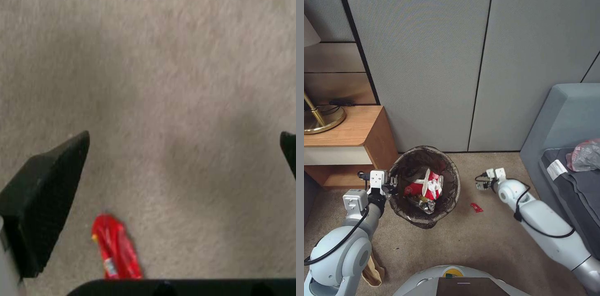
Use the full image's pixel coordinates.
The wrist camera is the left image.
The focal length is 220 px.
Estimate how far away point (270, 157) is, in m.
0.248
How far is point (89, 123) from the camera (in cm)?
24.5
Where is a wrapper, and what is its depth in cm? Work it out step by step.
Location: (115, 248)
Endpoints: (101, 253), (132, 242)
Span in pixels = sqrt((132 - 101)**2 + (253 - 242)**2) = 33 px
Physical span ~ 3.1 cm
Depth = focal length * physical span / span in pixels = 220 * 3.1 / 33 = 20.7 cm
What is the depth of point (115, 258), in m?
0.213
